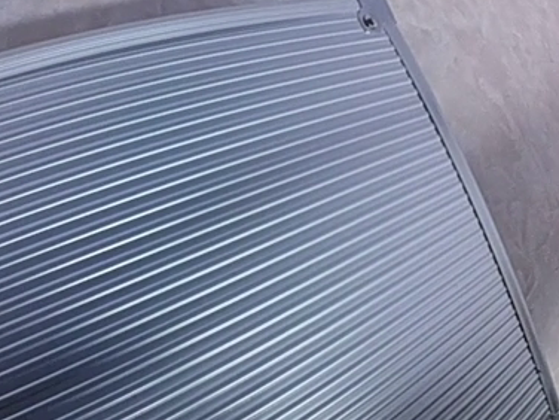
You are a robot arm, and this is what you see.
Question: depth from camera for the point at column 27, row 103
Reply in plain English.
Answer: Maybe 0.120 meters.

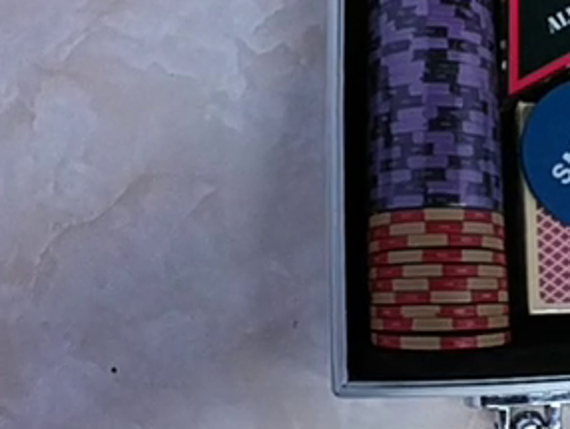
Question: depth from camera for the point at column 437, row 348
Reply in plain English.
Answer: Maybe 0.176 meters.

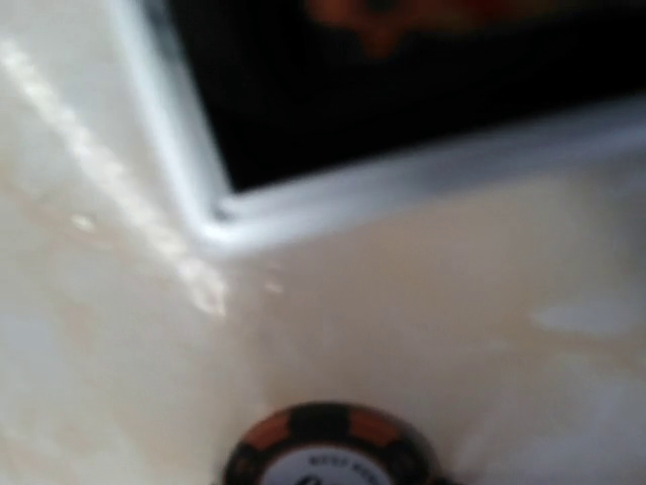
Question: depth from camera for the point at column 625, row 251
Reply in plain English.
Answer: Maybe 0.078 meters.

